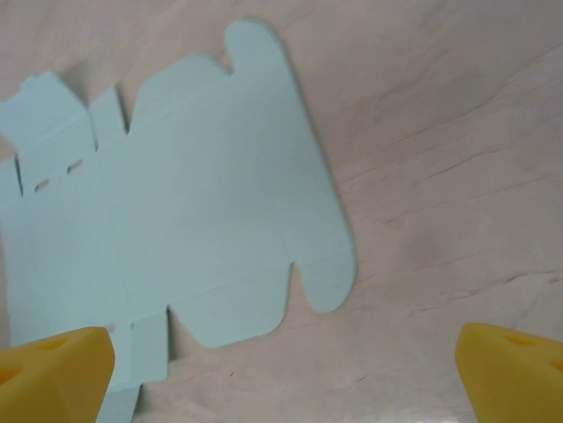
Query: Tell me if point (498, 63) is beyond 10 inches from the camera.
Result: No
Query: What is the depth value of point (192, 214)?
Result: 10.0 inches
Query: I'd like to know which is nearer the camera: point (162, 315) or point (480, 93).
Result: Point (480, 93)
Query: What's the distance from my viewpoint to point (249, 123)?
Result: 9.6 inches
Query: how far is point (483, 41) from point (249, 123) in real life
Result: 5.8 inches
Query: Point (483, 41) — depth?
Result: 7.5 inches
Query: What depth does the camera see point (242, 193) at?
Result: 9.4 inches
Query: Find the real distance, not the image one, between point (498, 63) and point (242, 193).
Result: 6.6 inches
